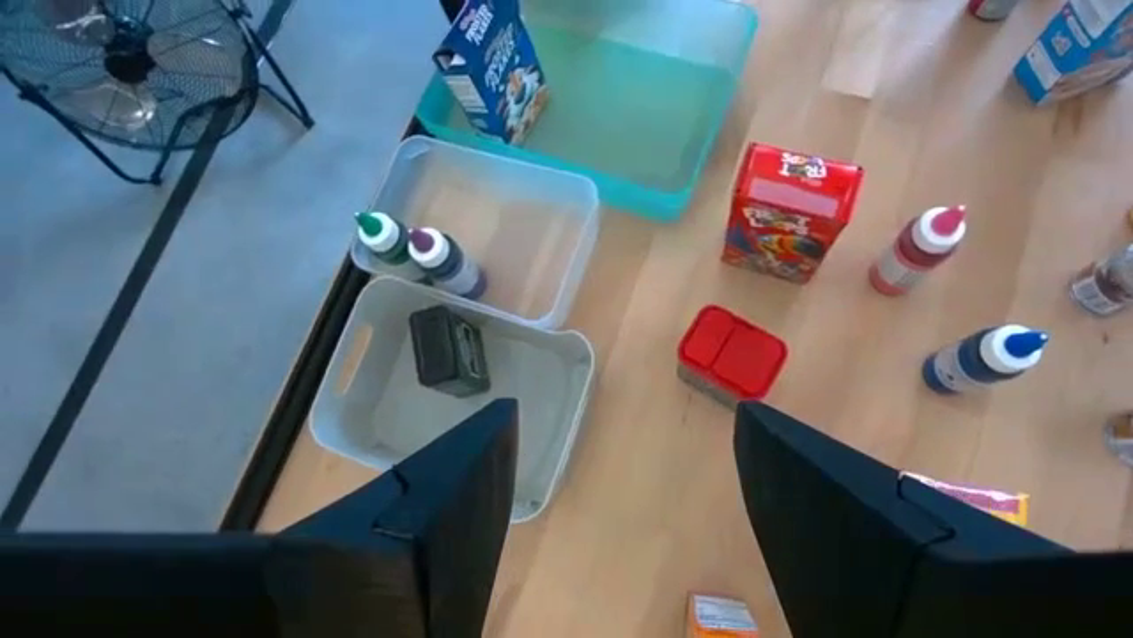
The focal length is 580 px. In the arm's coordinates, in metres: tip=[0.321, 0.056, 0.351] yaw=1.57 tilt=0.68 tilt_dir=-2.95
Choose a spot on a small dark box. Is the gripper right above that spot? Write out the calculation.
Small dark box: pixel (448, 348)
Spot straight below the gripper: (655, 490)
Error right in the picture ≈ -0.145 m
Error up in the picture ≈ 0.099 m
Picture right, in the arm's axes = (cos(yaw), sin(yaw)) = (cos(1.57), sin(1.57)) = (0.001, 1.000)
Picture up, in the arm's axes = (-sin(yaw), cos(yaw)) = (-1.000, 0.001)
Move = error right × picture right + error up × picture up = -0.145 × (0.001, 1.000) + 0.099 × (-1.000, 0.001) = (-0.099, -0.145) m
Target = tip + move = (0.321, 0.056) + (-0.099, -0.145) = (0.222, -0.089) m
Distance to move = √((-0.099)² + (-0.145)²) = 0.176 m
Lined up (within 0.02 m)? 0.176 ≥ 0.02, so no
